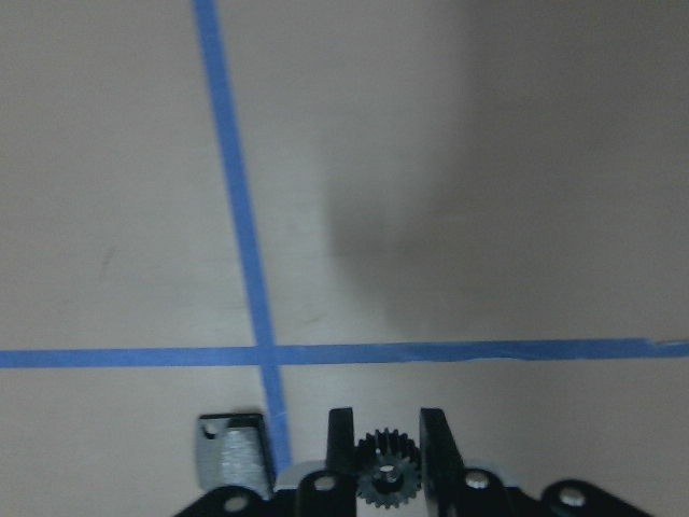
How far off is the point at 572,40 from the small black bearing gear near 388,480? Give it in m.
approx. 0.181 meters
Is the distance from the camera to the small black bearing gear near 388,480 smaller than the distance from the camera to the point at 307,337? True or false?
true
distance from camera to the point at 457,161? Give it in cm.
approx. 21.5 centimeters
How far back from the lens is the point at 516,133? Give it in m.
approx. 0.210 meters
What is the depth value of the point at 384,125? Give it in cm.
approx. 21.4 centimeters
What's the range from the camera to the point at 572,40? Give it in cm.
approx. 20.0 centimeters
